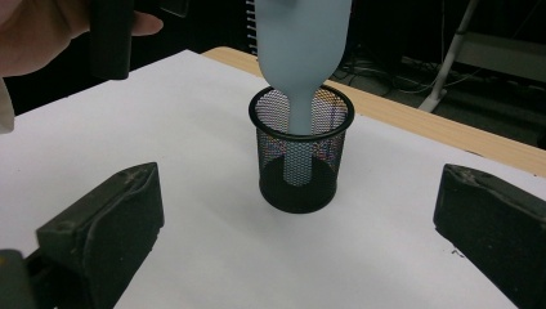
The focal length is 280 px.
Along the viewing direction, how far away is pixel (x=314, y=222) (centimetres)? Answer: Approximately 26.8 centimetres.
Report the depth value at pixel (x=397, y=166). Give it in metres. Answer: Its depth is about 0.318 metres.
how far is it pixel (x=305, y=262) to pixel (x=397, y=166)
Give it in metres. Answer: Close to 0.159 metres.
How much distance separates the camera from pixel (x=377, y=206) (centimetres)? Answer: I'd say 27.9 centimetres.
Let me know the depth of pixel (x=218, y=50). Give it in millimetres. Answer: About 626 millimetres from the camera.
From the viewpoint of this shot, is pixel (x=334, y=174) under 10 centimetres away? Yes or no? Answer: No.
